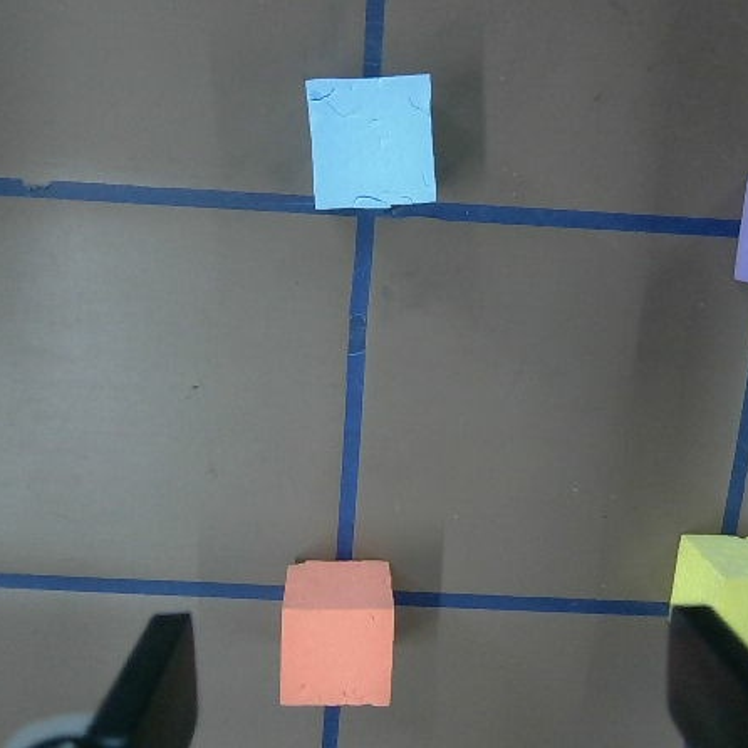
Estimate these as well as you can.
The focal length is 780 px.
width (the resting blue block @ [371, 126]):
2.3 inches
distance from camera to the resting blue block @ [371, 126]:
14.6 inches
